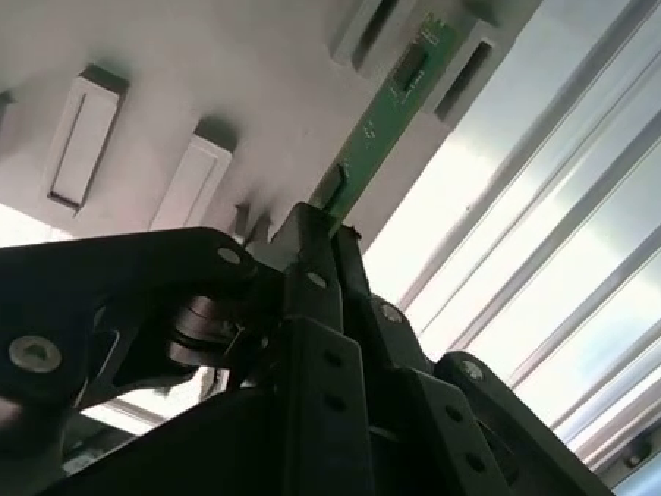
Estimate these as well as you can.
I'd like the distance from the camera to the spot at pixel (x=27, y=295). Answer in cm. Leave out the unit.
7.9
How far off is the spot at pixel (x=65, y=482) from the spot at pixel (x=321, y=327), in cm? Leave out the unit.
5.0
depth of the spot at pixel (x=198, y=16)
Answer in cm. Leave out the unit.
21.1
